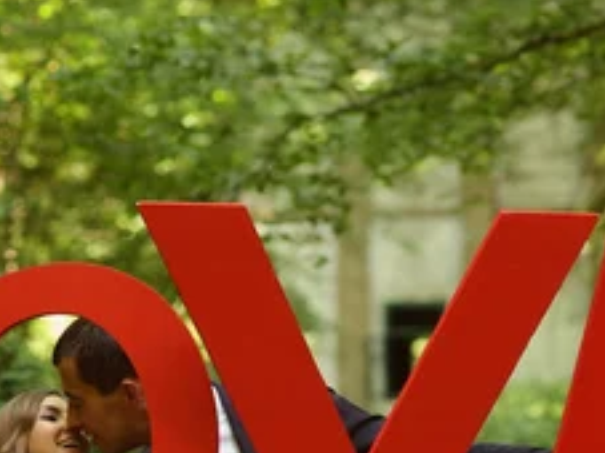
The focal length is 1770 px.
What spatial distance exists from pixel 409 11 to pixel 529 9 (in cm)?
252

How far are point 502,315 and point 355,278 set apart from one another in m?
20.6

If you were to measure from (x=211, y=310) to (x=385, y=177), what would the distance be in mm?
5505

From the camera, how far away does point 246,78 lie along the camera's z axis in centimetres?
924

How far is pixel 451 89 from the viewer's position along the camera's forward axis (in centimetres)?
935

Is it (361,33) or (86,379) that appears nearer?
(86,379)

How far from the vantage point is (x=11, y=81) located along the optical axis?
512 inches

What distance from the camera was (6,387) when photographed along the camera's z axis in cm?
890

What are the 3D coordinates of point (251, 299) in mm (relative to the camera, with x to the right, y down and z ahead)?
(-124, 179, 4312)

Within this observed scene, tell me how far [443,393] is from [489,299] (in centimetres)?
26

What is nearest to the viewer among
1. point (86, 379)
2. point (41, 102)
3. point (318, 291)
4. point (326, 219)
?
point (86, 379)

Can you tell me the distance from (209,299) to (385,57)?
5.34 m

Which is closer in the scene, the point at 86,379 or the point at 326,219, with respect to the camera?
the point at 86,379

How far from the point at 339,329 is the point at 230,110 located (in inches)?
565

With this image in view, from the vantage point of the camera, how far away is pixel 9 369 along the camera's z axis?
9.15 meters

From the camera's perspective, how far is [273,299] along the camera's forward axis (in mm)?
4320

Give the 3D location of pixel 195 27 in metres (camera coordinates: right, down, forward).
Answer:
(-0.56, -1.03, 9.26)

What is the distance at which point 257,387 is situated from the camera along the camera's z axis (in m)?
4.24

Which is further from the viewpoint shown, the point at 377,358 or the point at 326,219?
the point at 377,358

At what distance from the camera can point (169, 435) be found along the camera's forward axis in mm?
4188

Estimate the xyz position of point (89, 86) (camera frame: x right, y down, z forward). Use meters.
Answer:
(-1.10, -0.72, 9.16)

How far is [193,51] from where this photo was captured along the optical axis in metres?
9.07

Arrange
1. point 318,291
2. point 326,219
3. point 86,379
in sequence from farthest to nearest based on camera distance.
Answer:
point 318,291 > point 326,219 > point 86,379
